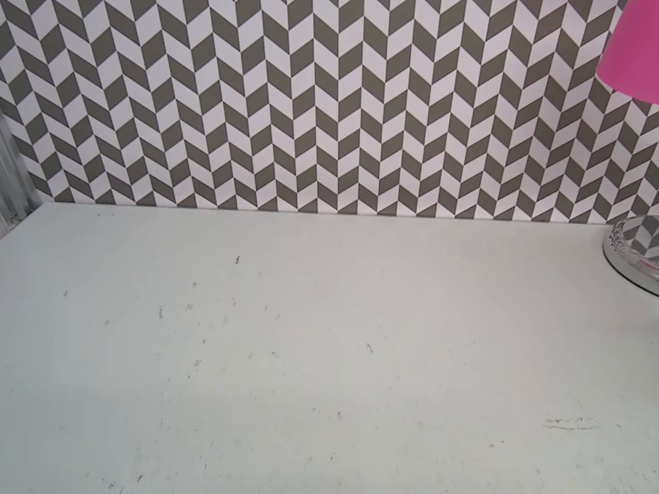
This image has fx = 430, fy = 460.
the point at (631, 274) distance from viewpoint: 42.0 cm
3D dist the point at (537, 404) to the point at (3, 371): 38.8 cm
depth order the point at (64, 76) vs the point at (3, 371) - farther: The point at (64, 76)
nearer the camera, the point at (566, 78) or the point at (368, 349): The point at (368, 349)
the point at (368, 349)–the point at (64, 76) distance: 41.8 cm
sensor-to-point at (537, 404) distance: 29.3 cm
